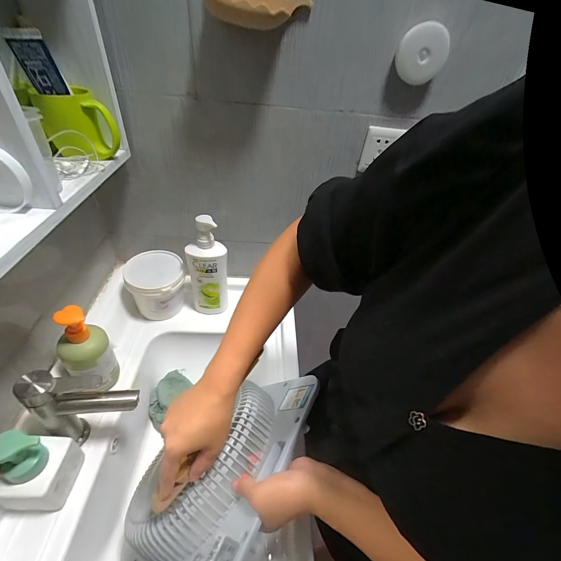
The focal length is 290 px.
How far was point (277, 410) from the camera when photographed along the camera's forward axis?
461 mm

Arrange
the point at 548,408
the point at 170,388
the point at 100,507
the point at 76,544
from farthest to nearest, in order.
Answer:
the point at 170,388, the point at 100,507, the point at 76,544, the point at 548,408

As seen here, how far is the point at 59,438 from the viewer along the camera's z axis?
422 mm

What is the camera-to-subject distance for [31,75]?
15.54 inches

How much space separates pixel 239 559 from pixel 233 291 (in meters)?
0.547

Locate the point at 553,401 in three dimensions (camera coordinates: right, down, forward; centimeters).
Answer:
(15.2, 6.7, 16.1)

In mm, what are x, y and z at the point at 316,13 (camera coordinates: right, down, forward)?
(56, -418, 452)

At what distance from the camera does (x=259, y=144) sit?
1.900ft

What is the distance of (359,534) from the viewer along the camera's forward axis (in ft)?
0.959

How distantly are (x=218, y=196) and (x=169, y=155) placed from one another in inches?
5.33

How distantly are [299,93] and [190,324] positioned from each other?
0.540 meters

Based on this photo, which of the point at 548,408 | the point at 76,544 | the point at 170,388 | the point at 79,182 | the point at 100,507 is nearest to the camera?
the point at 548,408

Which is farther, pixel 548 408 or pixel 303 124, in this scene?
pixel 303 124

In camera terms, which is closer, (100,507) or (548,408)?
(548,408)

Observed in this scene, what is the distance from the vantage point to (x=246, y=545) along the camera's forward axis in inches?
11.91

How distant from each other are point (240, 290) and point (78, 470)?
0.473 m

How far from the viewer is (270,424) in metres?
0.433

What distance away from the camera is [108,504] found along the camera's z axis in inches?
20.74

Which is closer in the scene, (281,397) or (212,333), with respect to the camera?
(281,397)

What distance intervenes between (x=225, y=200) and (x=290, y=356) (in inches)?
15.19

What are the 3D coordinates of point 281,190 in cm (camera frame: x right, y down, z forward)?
(0.2, -20.7, 66.4)

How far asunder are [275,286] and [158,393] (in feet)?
1.588

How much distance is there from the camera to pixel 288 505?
0.311m
